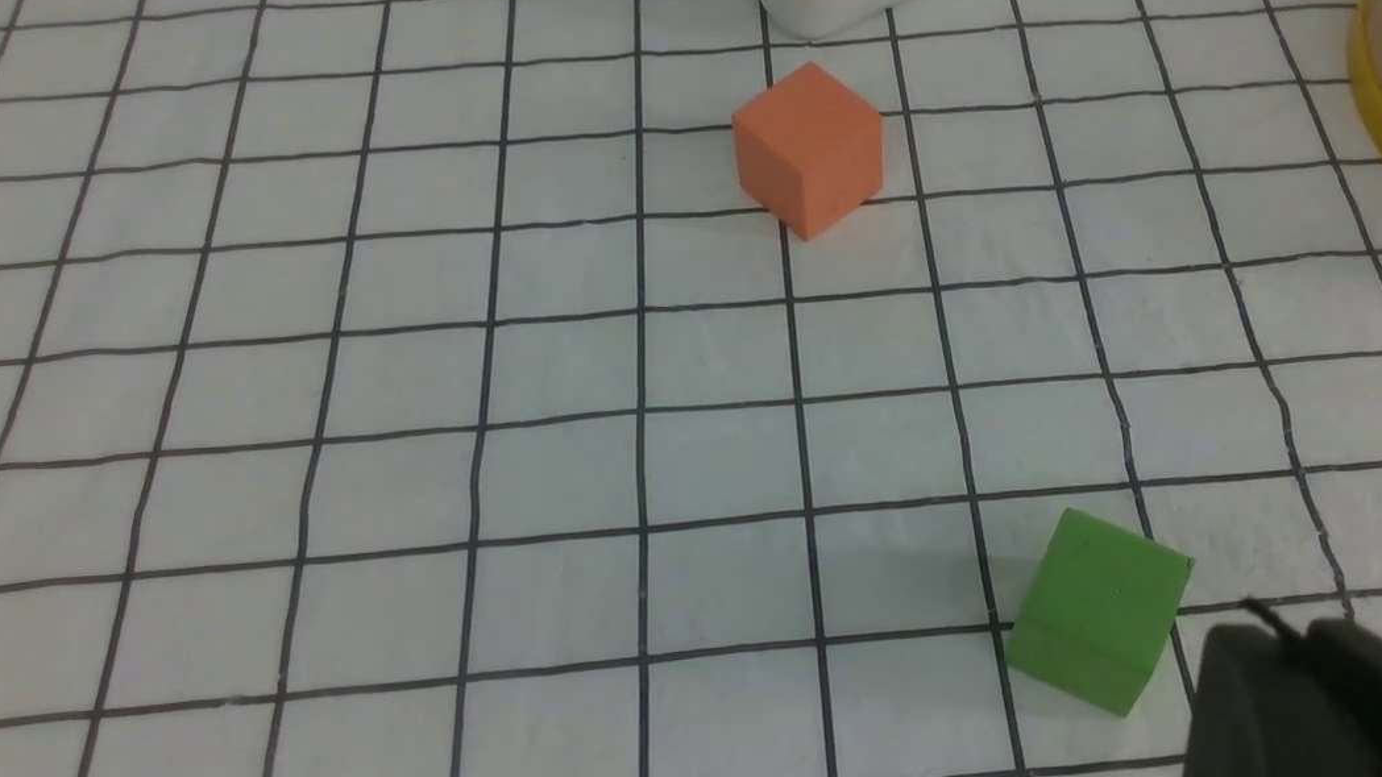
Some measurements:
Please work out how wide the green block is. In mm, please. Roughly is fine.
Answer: 35 millimeters
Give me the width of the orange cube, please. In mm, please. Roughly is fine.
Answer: 50 millimeters
